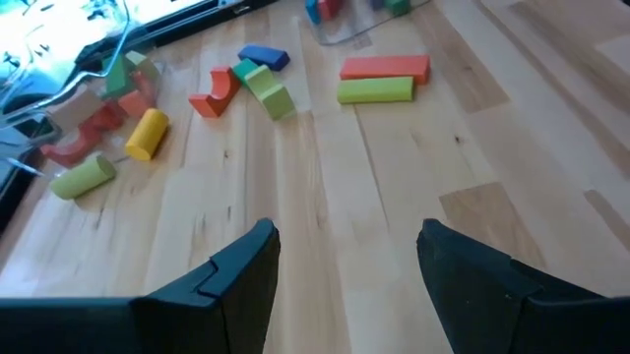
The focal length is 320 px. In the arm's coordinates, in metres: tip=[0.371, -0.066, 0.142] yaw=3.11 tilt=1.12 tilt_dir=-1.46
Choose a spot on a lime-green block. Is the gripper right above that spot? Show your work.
Lime-green block: at (388, 88)
Going straight down, the gripper lands at: (395, 343)
Gap right in the picture ≈ 0.034 m, ignoring height (the point only appears left of the landing spot because of the viewpoint)
Gap up in the picture ≈ 0.218 m
Picture right, in the arm's axes = (cos(yaw), sin(yaw)) = (cos(3.11), sin(3.11)) = (-1.000, 0.032)
Picture up, in the arm's axes = (-sin(yaw), cos(yaw)) = (-0.032, -1.000)
Move = gap right × picture right + gap up × picture up = 0.034 × (-1.000, 0.032) + 0.218 × (-0.032, -1.000) = (-0.041, -0.217) m
Goal = tip + move = (0.371, -0.066) + (-0.041, -0.217) = (0.330, -0.283) m
Distance to move = √((-0.041)² + (-0.217)²) = 0.221 m
Lined up (within 0.02 m)? 0.221 ≥ 0.02, so no
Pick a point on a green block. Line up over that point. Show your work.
Green block: at (246, 67)
Going straight down, the gripper lands at: (395, 343)
Gap right in the picture ≈ -0.127 m
Gap up in the picture ≈ 0.321 m
Picture right, in the arm's axes = (cos(yaw), sin(yaw)) = (cos(3.11), sin(3.11)) = (-1.000, 0.032)
Picture up, in the arm's axes = (-sin(yaw), cos(yaw)) = (-0.032, -1.000)
Move = gap right × picture right + gap up × picture up = -0.127 × (-1.000, 0.032) + 0.321 × (-0.032, -1.000) = (0.117, -0.325) m
Goal = tip + move = (0.371, -0.066) + (0.117, -0.325) = (0.488, -0.391) m
Distance to move = √(0.117² + (-0.325)²) = 0.345 m
Lined up before moving (within 0.02 m)? 0.345 ≥ 0.02, so no
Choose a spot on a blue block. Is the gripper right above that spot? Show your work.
Blue block: at (266, 55)
Going straight down, the gripper lands at: (395, 343)
Gap right in the picture ≈ -0.102 m
Gap up in the picture ≈ 0.334 m
Picture right, in the arm's axes = (cos(yaw), sin(yaw)) = (cos(3.11), sin(3.11)) = (-1.000, 0.032)
Picture up, in the arm's axes = (-sin(yaw), cos(yaw)) = (-0.032, -1.000)
Move = gap right × picture right + gap up × picture up = -0.102 × (-1.000, 0.032) + 0.334 × (-0.032, -1.000) = (0.091, -0.337) m
Goal = tip + move = (0.371, -0.066) + (0.091, -0.337) = (0.462, -0.403) m
Distance to move = √(0.091² + (-0.337)²) = 0.349 m
Lined up (within 0.02 m)? 0.349 ≥ 0.02, so no
